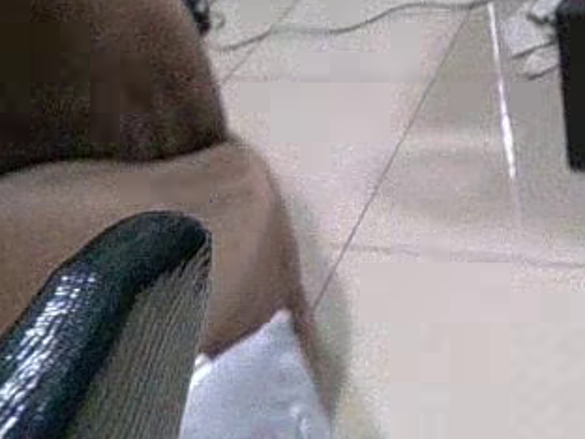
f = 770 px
Camera-to-spot at pixel (497, 432) range?
About 94.9 cm.
Camera-to-spot at pixel (574, 19) range?
About 108.5 cm.
Camera-to-spot at pixel (529, 53) range?
About 159.4 cm.
Camera-to-spot at pixel (501, 398) range?
About 98.1 cm.
Camera-to-spot at pixel (40, 102) range?
About 98.0 cm.
Camera-to-spot at pixel (209, 167) range?
About 91.3 cm.
What distance is the spot at pixel (27, 393) from the camera at?
About 6.7 cm.
